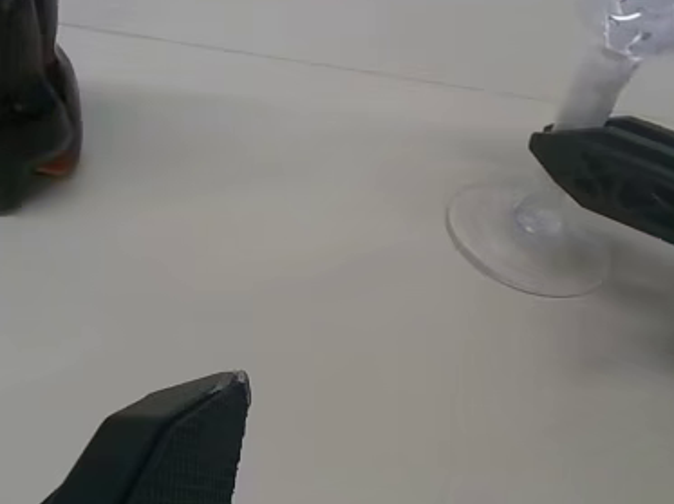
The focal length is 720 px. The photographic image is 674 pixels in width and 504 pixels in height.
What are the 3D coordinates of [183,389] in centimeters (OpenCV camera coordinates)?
(-2.0, 1.8, 9.4)

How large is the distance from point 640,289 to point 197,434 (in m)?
0.223

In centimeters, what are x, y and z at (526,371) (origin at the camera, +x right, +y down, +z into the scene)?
(6.0, 3.8, 22.0)

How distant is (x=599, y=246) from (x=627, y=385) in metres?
0.071

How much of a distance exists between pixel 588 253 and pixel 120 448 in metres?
0.233

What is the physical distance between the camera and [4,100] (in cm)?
21.6

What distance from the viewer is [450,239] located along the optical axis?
26.4 cm

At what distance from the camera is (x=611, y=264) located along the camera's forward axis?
0.887 feet

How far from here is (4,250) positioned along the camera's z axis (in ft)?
0.735

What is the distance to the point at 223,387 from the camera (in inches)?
3.74

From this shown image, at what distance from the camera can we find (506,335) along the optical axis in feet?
0.759

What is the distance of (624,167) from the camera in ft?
0.722

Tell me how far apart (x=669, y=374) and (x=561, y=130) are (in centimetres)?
9.1

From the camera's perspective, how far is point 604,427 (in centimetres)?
20.7

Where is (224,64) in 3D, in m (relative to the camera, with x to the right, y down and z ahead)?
(-0.047, -0.080, 0.322)

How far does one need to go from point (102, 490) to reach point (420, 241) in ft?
0.664

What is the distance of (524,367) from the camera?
8.73 inches

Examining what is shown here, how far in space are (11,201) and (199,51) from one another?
123 mm
